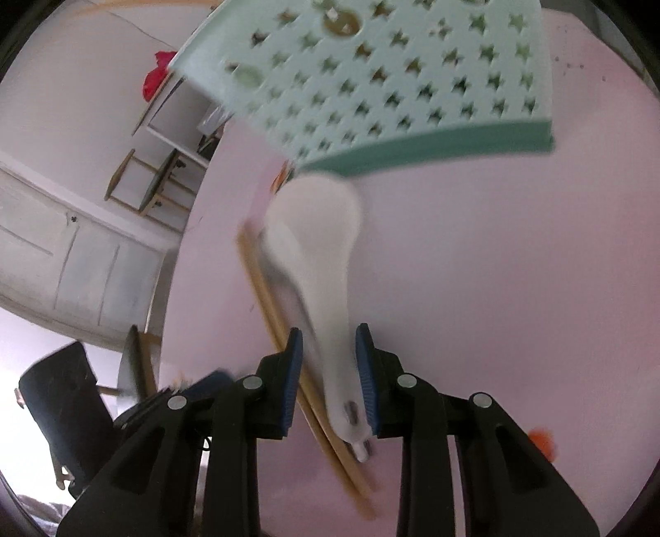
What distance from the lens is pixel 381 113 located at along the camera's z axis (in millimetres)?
97

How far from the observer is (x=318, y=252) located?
0.16 m

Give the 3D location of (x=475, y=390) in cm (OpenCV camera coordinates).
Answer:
(6.3, 5.0, 8.6)

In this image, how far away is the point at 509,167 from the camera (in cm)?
10.4

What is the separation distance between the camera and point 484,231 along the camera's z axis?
10.6 cm

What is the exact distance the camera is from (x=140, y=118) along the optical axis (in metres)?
0.84

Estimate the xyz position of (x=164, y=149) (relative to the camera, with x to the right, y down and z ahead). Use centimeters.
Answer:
(-124.5, -93.5, 148.4)

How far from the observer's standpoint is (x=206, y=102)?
1680 millimetres

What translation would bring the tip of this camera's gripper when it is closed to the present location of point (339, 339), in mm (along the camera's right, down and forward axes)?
(6, 0, 3)

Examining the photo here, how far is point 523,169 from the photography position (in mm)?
99

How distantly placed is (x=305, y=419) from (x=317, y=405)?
14mm

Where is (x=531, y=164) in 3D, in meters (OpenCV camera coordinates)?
(0.112, -0.059, 0.096)

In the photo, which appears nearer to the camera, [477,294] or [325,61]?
[325,61]

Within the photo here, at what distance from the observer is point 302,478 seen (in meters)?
0.11

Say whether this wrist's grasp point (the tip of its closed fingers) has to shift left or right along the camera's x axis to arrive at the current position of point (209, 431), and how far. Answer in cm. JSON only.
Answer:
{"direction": "left", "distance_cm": 3.8}

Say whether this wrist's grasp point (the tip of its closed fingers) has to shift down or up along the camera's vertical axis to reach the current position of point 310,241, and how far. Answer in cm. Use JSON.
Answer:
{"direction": "up", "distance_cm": 5.6}

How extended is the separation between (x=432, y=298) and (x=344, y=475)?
0.10m

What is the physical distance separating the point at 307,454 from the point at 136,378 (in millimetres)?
562

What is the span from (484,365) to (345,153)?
0.436 feet

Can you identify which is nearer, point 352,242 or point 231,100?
point 231,100

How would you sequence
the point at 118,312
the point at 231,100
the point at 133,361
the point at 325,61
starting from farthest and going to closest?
the point at 118,312, the point at 133,361, the point at 231,100, the point at 325,61

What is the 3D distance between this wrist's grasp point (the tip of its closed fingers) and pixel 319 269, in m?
0.04

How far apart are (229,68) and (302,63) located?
1.33 inches

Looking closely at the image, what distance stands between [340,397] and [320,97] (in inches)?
5.71

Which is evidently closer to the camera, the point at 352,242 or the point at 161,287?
the point at 352,242

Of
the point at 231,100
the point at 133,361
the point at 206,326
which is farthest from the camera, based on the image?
the point at 133,361

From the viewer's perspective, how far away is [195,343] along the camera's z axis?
21.8 centimetres
